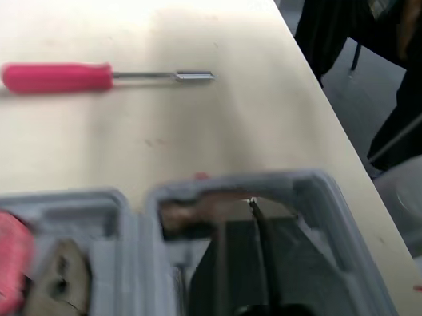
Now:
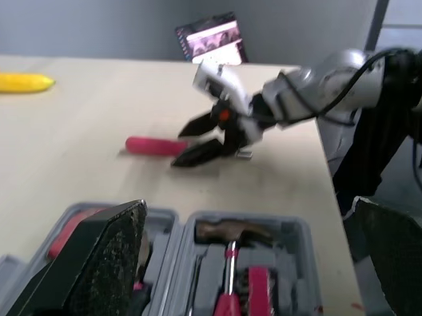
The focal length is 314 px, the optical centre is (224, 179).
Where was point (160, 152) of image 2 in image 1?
[68, 86]
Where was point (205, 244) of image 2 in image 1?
[181, 240]
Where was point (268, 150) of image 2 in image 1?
[234, 65]
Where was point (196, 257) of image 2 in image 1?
[173, 268]
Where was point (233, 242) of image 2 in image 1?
hidden
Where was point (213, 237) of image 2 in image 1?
[193, 225]
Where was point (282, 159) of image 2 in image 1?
[256, 77]
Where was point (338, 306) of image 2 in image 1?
[399, 296]
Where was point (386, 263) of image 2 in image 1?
on the gripper
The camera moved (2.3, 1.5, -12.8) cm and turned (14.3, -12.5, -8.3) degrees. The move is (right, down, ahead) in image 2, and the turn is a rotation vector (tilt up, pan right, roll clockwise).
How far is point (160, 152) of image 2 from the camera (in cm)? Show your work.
Same point in image 1: (68, 86)
Lens distortion: small
Without the rotation = (68, 86) rotated by (-14.3, 12.5, 8.3) degrees = (159, 156)
Disparity in y = 156 - 152 = 4 px, too small to triangulate
Estimated depth ≈ 41.4 cm
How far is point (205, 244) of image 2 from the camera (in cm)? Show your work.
Same point in image 1: (181, 240)
Lens distortion: small
Without the rotation = (181, 240) rotated by (-14.3, 12.5, 8.3) degrees = (234, 324)
Disparity in y = 324 - 244 = 80 px
Pixels from centre = 324 - 179 = 145 px
Depth = (focal length × move down - pixels from centre × move ahead) / disparity = (314 × 1.5 - 145 × (-12.8)) / 80 = (471 - (-1856)) / 80 = 2327 / 80 = 29.1 cm
